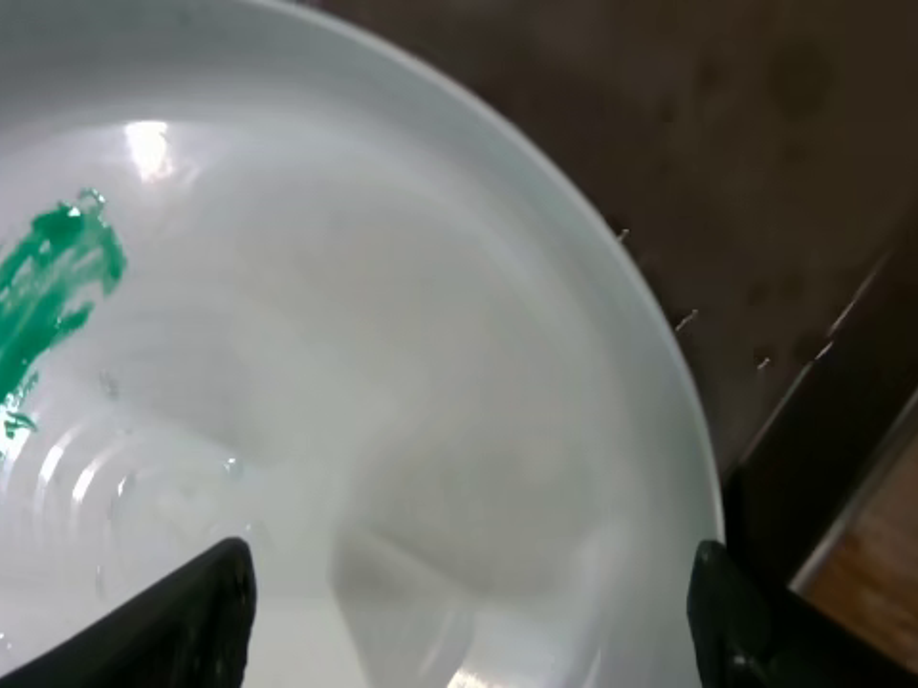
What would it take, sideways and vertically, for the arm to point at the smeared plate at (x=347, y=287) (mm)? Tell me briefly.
Roughly 22 millimetres left and 34 millimetres up.
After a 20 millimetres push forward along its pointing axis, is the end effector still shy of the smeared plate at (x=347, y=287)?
Yes.
